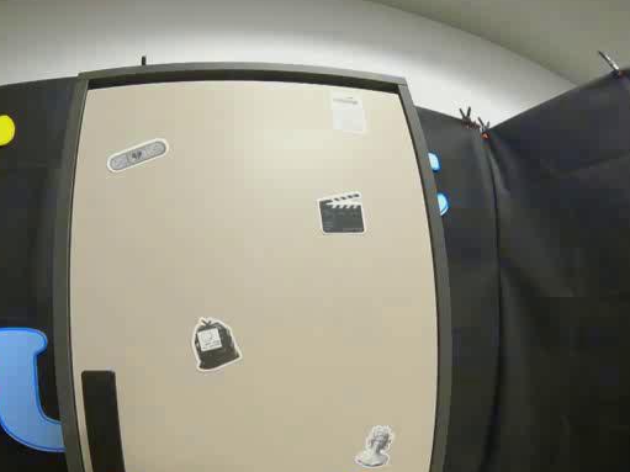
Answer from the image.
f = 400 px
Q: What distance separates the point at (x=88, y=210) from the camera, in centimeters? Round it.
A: Looks like 33 centimeters.
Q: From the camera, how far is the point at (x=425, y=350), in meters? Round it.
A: Depth: 0.36 meters.
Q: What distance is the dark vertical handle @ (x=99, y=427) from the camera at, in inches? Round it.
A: It's about 11 inches away.
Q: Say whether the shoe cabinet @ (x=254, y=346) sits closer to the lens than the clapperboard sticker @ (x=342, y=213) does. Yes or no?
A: yes
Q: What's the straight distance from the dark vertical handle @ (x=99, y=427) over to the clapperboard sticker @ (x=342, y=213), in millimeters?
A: Close to 311 millimeters.
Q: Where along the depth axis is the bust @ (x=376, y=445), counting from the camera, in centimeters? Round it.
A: 32 centimeters.
